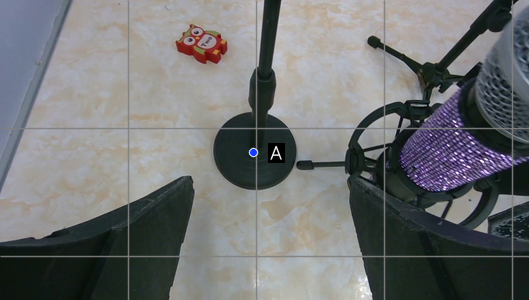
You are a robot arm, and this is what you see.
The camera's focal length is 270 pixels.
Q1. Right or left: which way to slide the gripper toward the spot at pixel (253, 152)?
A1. left

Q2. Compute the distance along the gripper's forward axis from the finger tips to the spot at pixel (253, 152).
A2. 13.9 centimetres

